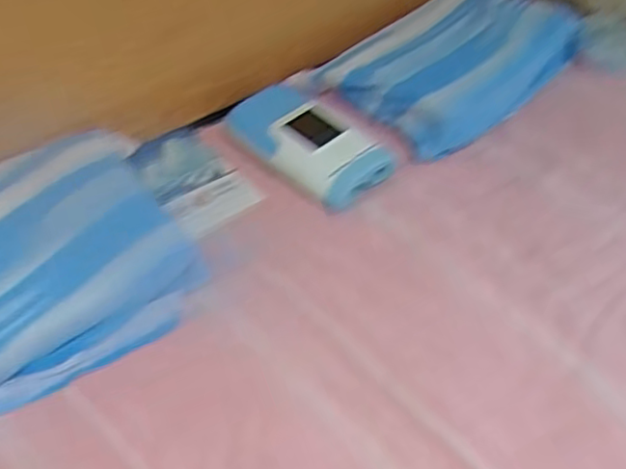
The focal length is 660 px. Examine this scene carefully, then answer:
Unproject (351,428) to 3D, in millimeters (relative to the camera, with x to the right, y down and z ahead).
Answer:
(48, 242, 822)

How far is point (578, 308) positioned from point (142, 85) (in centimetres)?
77.3

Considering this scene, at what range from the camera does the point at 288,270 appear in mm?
974

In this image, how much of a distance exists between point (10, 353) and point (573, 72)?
115.4cm

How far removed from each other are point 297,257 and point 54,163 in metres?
0.383

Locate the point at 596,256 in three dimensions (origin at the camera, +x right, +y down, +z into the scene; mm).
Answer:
(451, 35, 1041)

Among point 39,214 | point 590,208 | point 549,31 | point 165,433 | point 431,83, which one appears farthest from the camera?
point 549,31

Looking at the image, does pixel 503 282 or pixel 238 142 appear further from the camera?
pixel 238 142

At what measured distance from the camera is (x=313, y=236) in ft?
3.355

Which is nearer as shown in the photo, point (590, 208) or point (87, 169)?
point (87, 169)

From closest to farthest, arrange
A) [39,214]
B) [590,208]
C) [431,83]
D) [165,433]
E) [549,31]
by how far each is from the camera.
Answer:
[165,433]
[39,214]
[590,208]
[431,83]
[549,31]

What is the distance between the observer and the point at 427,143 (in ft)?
3.834

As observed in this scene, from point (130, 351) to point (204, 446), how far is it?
17.3 cm

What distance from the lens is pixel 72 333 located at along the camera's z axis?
86.8 centimetres

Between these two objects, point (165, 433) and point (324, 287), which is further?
point (324, 287)

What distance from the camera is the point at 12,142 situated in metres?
0.959

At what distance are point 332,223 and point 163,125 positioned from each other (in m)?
0.360

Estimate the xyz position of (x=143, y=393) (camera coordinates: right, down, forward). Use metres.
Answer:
(-0.217, 0.204, 0.843)

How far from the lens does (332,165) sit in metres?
1.097

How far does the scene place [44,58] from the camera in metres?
0.956

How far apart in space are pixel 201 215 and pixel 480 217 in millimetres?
461

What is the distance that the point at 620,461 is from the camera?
32.08 inches

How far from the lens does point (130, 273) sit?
907mm
